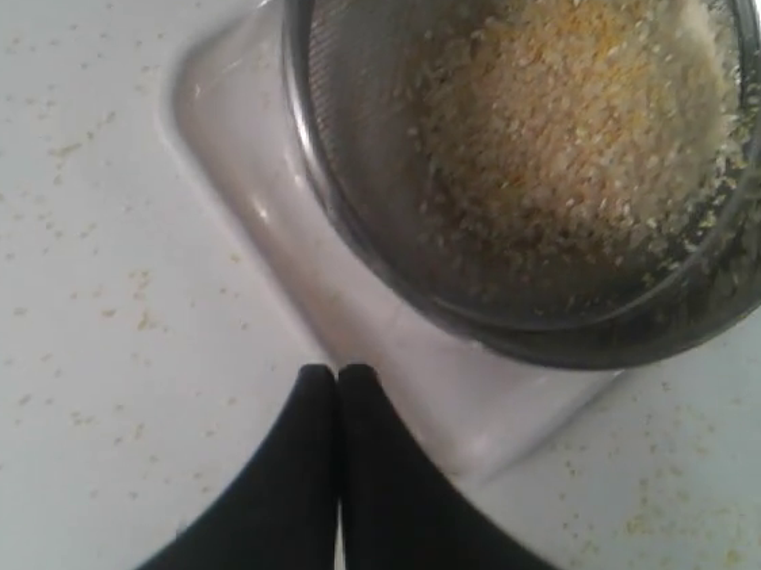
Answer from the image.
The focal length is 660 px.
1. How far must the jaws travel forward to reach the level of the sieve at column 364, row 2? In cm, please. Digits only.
16.3
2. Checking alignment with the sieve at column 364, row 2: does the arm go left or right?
right
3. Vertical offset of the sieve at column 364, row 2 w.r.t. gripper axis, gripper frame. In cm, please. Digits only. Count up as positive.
6.6
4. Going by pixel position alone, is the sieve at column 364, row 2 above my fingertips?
yes
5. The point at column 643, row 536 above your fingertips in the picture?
no
